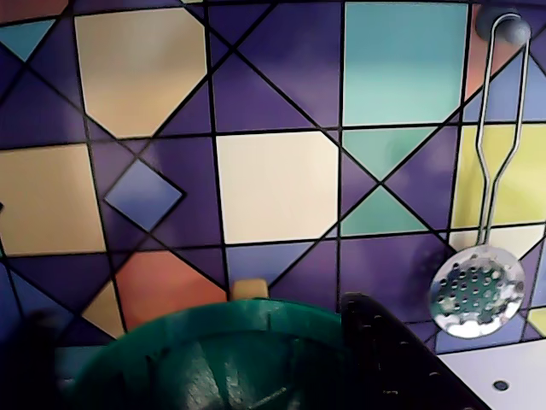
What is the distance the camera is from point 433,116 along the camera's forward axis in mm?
253

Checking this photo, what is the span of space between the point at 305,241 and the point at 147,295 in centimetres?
8.3

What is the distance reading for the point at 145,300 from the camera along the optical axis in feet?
0.900

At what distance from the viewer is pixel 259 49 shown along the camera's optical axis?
23.2 cm

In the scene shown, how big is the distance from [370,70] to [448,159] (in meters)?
0.058

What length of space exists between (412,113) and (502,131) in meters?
0.046

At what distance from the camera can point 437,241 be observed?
28.0 cm

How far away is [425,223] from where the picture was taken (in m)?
0.275

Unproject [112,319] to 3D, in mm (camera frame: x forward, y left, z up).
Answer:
(277, 91, -59)

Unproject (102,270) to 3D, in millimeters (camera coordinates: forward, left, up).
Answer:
(265, 92, -33)

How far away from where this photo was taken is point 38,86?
0.228 meters

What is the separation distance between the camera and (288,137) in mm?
249

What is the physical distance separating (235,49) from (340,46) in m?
0.045

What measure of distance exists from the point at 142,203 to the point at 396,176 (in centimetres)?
11.8

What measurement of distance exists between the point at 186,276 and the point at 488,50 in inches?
6.92

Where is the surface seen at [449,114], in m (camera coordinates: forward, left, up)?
(0.253, -0.071, 0.040)

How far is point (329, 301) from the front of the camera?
287mm

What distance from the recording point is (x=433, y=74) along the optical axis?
9.66 inches
